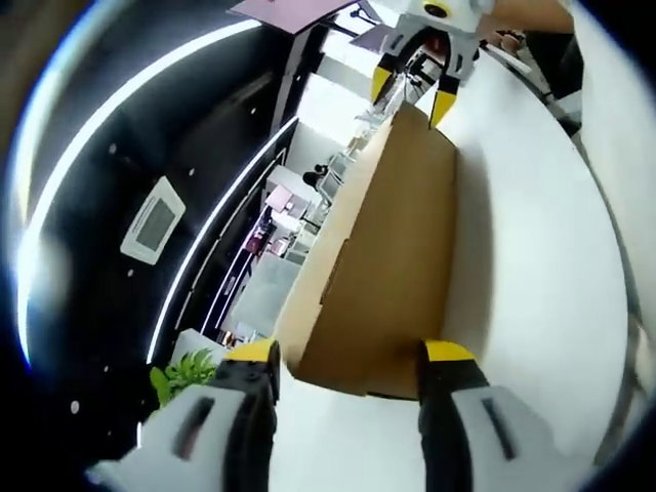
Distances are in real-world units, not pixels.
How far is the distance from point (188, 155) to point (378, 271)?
10.539 feet

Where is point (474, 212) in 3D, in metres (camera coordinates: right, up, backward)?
(0.121, 0.033, -0.172)

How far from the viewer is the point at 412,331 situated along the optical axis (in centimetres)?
12.6

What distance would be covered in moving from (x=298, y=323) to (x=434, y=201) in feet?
0.490

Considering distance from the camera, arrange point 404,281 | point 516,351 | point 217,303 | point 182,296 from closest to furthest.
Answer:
point 516,351 < point 404,281 < point 182,296 < point 217,303

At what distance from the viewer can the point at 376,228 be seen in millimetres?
137

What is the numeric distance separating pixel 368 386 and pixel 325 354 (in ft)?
0.110

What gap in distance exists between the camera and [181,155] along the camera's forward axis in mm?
2025

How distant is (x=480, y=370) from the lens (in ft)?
0.221

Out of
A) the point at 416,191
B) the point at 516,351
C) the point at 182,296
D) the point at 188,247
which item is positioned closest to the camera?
the point at 516,351

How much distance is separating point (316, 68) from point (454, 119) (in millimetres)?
5360

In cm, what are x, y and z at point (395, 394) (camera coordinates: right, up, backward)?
(3.1, -8.9, -10.7)

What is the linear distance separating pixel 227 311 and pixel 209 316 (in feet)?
1.778

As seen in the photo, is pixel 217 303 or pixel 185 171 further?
pixel 217 303

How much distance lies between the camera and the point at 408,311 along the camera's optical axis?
12.9 centimetres

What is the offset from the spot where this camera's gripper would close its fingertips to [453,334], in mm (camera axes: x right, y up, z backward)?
(81, -11, -7)

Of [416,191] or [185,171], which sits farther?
[185,171]

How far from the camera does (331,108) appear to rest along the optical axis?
4.528 m

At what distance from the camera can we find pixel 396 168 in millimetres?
165

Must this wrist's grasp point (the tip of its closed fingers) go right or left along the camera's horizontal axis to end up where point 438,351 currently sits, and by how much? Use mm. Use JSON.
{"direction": "right", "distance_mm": 49}

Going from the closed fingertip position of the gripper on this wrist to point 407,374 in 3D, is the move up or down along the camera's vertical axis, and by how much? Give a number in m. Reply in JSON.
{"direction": "down", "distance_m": 0.029}

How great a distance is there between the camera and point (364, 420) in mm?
154

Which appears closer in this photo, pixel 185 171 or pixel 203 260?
pixel 185 171

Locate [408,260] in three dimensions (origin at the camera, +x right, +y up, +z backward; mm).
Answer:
(44, -8, -142)

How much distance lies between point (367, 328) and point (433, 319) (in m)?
0.057

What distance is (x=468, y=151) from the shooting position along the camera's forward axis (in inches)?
8.58

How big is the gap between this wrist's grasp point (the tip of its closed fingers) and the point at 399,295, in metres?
0.043
